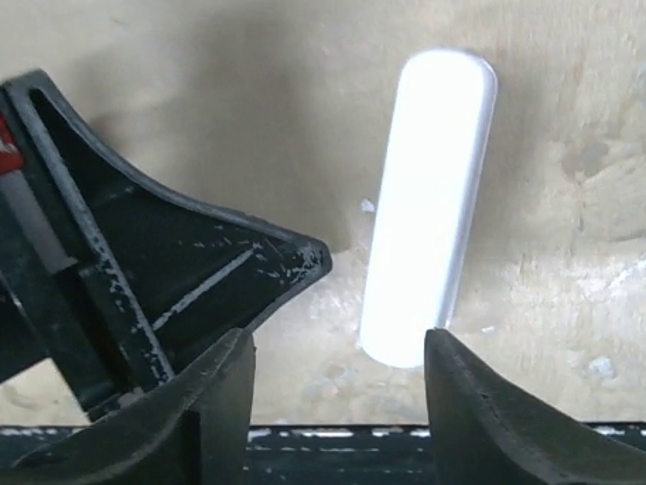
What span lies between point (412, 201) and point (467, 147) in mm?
23

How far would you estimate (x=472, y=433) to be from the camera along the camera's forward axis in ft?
0.304

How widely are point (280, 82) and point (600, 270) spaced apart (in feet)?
0.453

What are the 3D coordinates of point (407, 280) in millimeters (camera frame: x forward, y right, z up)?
(200, 28, -13)

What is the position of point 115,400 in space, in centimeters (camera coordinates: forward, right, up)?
(17.1, -5.8, -4.4)

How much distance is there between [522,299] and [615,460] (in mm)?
166

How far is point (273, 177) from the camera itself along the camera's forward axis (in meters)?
0.250

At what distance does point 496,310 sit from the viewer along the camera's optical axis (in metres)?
0.235

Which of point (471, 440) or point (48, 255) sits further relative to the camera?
point (48, 255)

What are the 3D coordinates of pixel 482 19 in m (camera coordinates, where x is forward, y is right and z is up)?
(0.210, 0.054, 0.075)

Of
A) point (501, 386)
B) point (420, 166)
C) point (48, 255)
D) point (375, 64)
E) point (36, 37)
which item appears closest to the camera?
point (501, 386)

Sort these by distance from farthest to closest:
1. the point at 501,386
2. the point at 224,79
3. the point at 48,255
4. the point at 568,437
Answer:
the point at 224,79 → the point at 48,255 → the point at 501,386 → the point at 568,437

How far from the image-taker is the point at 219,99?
0.249m

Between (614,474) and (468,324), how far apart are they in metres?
0.178

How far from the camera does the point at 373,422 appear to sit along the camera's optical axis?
267 mm

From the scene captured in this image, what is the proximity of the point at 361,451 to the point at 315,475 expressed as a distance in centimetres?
2.8

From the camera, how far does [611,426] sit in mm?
232

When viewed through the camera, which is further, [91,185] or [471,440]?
[91,185]

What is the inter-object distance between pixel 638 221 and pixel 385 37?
110 mm

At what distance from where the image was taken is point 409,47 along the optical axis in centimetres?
22.0

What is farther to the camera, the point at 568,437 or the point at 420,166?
the point at 420,166

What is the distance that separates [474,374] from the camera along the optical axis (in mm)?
110

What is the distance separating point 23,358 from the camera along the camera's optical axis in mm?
174
